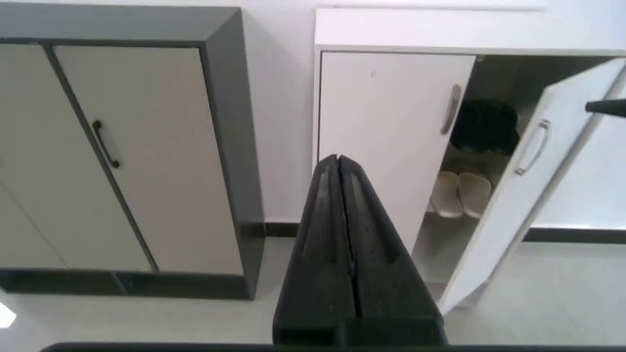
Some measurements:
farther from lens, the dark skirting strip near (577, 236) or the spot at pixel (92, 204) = The dark skirting strip near (577, 236)
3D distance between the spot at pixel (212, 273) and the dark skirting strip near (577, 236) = 1.24 metres
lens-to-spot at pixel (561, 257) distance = 1.07 metres
